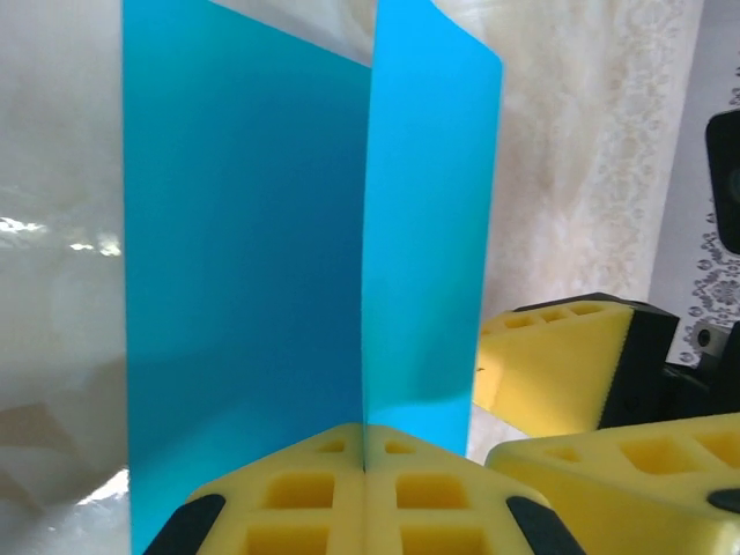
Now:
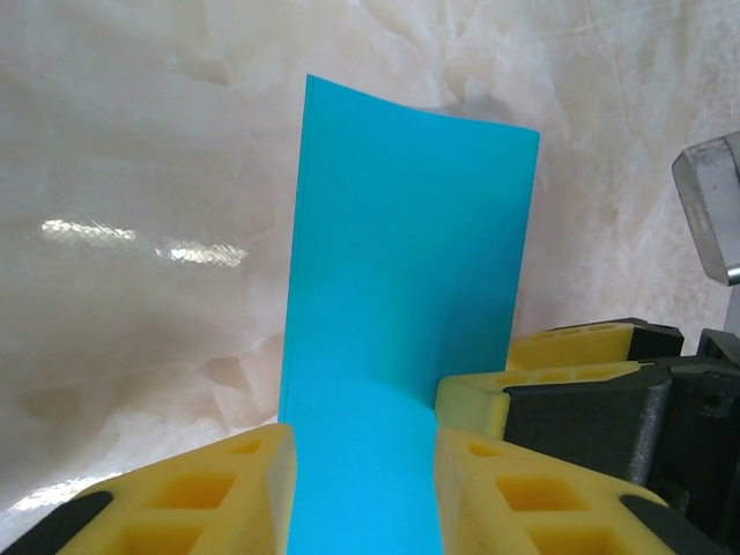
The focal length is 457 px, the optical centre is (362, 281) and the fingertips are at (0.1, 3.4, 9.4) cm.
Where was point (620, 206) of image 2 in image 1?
[556, 172]
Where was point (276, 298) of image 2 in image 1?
[105, 308]
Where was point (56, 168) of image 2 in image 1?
out of view
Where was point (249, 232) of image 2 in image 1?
[39, 211]
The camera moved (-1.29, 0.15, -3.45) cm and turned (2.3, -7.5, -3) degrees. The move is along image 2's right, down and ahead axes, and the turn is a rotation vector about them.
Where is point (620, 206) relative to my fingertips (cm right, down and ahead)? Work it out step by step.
Same point in image 1: (556, 172)
Lens distortion: small, but there's too little parallax to triangulate reliably
Depth ≈ 26.0 cm
Right of the camera = (x - centre x) × depth / focal length = (620 - 362) × 26.0 / 457 = 14.7 cm
Down from the camera = (y - centre y) × depth / focal length = (206 - 281) × 26.0 / 457 = -4.3 cm
From the fingertips = (right, down, depth) - fingertips = (14.7, -4.3, 26.0) - (0.1, 3.4, 9.4) = (14.6, -7.7, 16.6) cm
Between the fingers? no
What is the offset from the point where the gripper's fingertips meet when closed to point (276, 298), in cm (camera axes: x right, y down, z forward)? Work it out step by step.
Same point in image 1: (105, 308)
Lens distortion: small
With the camera's turn undone = (105, 308) rotated by (-2.3, 7.5, 3) degrees = (177, 313)
Disparity in x = 177 - 276 = -99 px
Pixels from centre = 177 - 362 = -185 px
Depth = (focal length × move right - pixels from centre × move ahead) / disparity = (457 × (-1.29) - (-185) × (-3.45)) / (-99) = (-589.53 - 638.25) / (-99) = -1227.78 / (-99) = 12.4 cm
Right of the camera = (x - centre x) × depth / focal length = (276 - 362) × 12.4 / 457 = -2.3 cm
Down from the camera = (y - centre y) × depth / focal length = (298 - 281) × 12.4 / 457 = 0.5 cm
From the fingertips = (right, down, depth) - fingertips = (-2.3, 0.5, 12.4) - (0.1, 3.4, 9.4) = (-2.4, -2.9, 3.0) cm
Between the fingers? no
